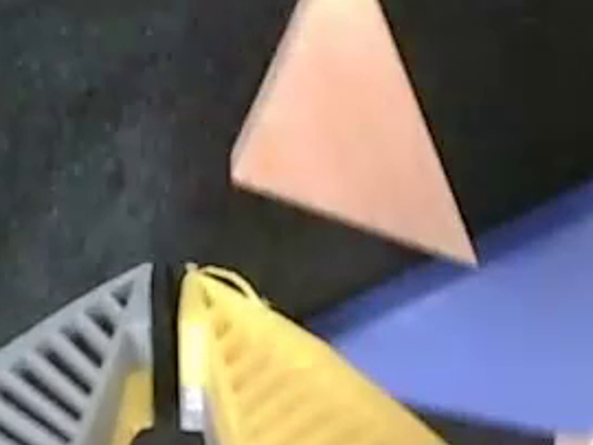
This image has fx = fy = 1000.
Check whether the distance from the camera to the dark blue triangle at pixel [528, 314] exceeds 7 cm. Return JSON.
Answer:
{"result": true}
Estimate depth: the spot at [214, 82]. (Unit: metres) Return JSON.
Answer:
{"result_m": 0.125}
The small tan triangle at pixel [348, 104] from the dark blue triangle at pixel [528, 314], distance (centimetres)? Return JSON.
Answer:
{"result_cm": 3.7}
